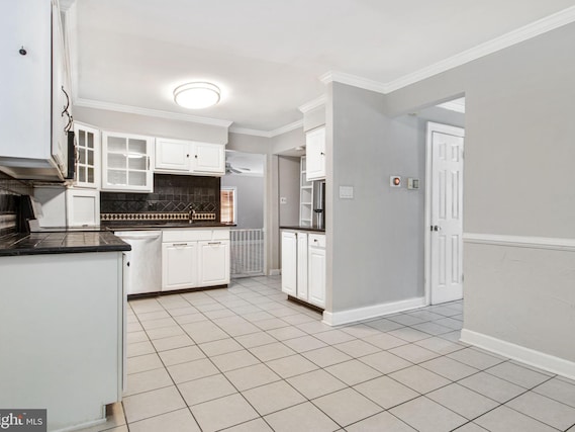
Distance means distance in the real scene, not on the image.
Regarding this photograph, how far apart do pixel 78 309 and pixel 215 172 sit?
352 cm

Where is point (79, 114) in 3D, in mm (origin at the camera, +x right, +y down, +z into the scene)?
(-2455, -1194, 4258)

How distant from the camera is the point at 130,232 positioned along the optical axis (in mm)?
4291

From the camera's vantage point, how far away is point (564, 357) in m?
2.29

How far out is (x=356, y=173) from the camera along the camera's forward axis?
11.5 ft

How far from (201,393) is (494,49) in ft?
10.6

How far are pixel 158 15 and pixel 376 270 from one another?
2.89m

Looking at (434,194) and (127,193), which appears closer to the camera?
(434,194)

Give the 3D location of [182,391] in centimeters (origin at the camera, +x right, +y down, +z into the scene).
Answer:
(-63, 105, 215)

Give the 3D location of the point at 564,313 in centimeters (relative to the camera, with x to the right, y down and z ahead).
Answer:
(186, 65, 230)

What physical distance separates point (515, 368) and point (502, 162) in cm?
150

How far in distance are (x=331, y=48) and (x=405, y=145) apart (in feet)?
4.79

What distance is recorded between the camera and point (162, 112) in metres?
4.67

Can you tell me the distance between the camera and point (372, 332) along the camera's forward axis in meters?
3.16

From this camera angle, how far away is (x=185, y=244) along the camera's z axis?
15.1 ft

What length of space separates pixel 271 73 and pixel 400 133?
1.51 meters

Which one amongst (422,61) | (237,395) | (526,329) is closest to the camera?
(237,395)

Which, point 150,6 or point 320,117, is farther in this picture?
point 320,117

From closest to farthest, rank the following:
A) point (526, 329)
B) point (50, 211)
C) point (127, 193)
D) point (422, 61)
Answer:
point (526, 329), point (422, 61), point (50, 211), point (127, 193)

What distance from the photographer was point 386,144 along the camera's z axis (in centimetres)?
369

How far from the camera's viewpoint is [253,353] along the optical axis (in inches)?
106

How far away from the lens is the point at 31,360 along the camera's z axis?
65.8 inches

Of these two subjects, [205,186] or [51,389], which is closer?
[51,389]
